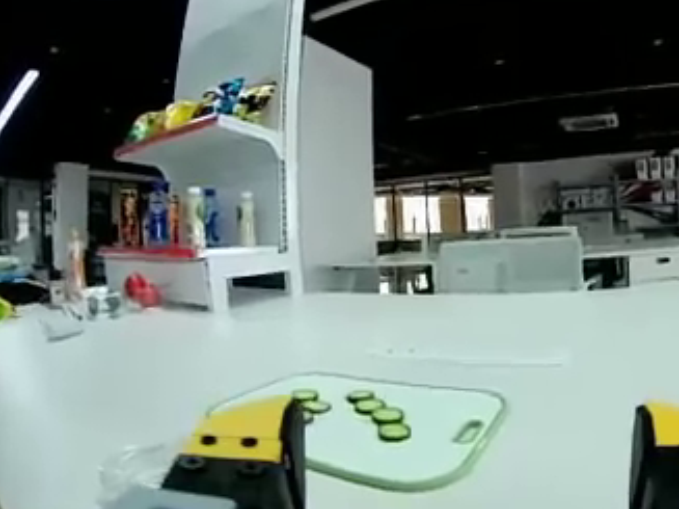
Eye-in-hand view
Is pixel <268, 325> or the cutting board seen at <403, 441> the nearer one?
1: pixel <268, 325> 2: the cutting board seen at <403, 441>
2

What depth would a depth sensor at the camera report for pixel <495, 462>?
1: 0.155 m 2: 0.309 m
2

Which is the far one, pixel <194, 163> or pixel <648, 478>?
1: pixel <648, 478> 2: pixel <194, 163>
2

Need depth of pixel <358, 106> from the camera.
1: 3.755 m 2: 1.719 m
1

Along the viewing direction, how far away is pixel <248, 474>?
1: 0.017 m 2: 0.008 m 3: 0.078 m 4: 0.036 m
3

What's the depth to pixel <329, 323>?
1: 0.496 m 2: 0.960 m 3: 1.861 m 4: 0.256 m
2

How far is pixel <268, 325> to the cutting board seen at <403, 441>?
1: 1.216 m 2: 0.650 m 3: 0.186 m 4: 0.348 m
2

